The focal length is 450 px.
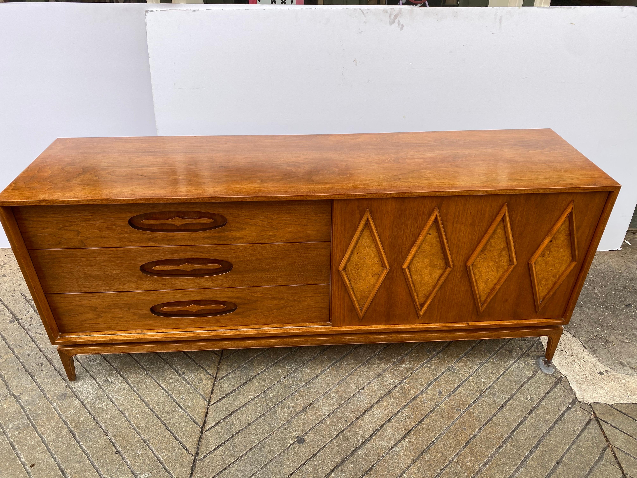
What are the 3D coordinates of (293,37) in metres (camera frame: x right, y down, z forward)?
(-0.11, -0.88, 1.98)

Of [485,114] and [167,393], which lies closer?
[167,393]

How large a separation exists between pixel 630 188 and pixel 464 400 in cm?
154

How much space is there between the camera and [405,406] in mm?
1735

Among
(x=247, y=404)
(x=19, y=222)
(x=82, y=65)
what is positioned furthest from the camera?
(x=82, y=65)

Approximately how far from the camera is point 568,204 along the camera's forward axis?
154 cm

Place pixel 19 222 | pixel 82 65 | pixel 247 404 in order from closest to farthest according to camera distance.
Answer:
pixel 19 222, pixel 247 404, pixel 82 65

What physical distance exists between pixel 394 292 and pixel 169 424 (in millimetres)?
965

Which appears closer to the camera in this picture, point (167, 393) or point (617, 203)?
point (167, 393)

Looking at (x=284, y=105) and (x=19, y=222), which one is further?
(x=284, y=105)

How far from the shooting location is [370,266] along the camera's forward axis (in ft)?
5.39

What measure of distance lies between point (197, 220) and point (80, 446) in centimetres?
90

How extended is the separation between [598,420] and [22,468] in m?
2.04

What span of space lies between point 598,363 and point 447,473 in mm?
891

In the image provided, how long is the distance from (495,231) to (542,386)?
712 mm

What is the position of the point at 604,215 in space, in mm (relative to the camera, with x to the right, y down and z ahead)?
(989, -83, 1561)

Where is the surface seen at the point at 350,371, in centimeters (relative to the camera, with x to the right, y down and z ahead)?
(14, 55, 188)

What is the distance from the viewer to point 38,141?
2246 millimetres

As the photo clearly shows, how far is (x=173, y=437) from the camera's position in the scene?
1623 millimetres

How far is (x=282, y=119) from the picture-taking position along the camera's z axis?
217 cm

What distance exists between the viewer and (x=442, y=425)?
1663mm

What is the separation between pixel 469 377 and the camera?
1.85 meters

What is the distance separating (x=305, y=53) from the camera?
6.61ft
